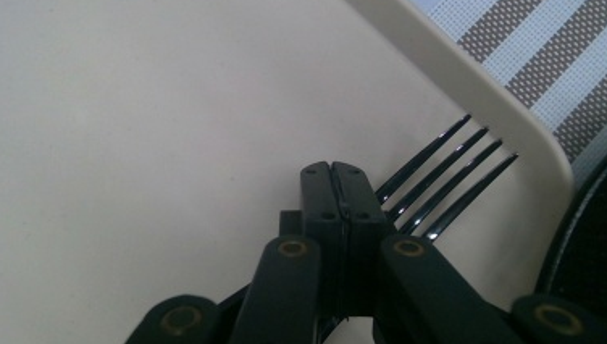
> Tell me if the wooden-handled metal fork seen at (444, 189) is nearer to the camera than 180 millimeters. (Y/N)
Y
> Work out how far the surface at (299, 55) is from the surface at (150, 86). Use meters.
0.051
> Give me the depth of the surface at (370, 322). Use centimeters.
10.7
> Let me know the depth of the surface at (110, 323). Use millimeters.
109
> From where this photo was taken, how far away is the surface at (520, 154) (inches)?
4.4
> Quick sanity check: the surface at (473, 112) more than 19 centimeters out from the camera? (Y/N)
N
